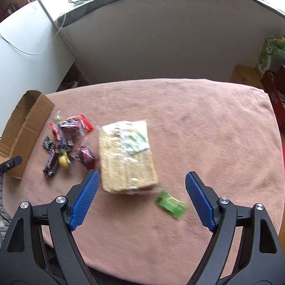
Set the gripper width for the wrapped yellow cake block at (127, 158): how wide is it?
=> 7.4 centimetres
What's the biggest dimension of the wrapped yellow cake block at (127, 158)?
=> 10.8 centimetres
Give me the range from the camera to the shallow cardboard box at (27, 127).
=> 25.8 centimetres
